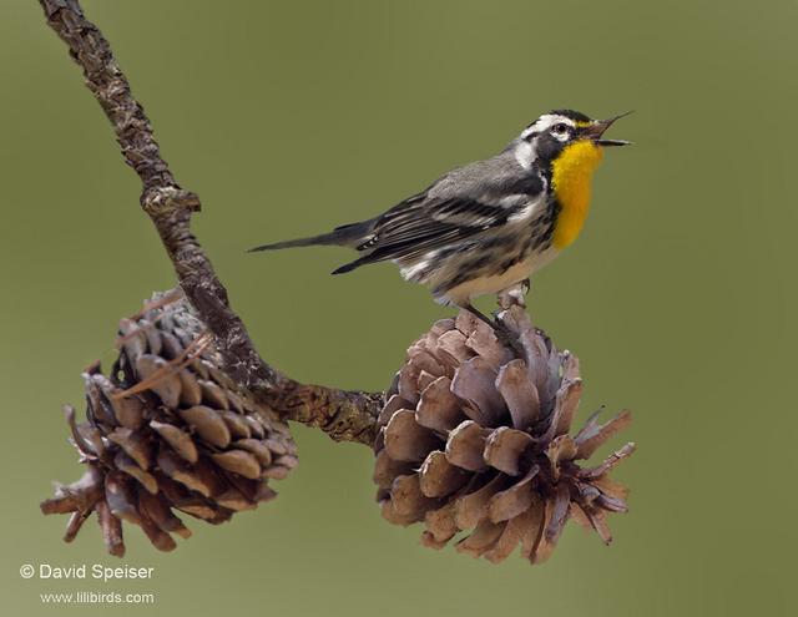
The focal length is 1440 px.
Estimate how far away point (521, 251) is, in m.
0.498
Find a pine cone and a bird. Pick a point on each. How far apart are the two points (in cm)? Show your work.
Pine cone: pixel (168, 434), depth ≈ 37.1 cm
Bird: pixel (485, 215), depth ≈ 50.7 cm
Offset in the image plane ≈ 11.1 cm
Depth offset = 50.7 − 37.1 = 13.6 cm
Total distance = √(offset in the image plane² + depth offset²) = √(11.1² + 13.6²) = 17.6 cm
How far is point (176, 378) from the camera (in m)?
0.373
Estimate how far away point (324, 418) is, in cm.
41.1
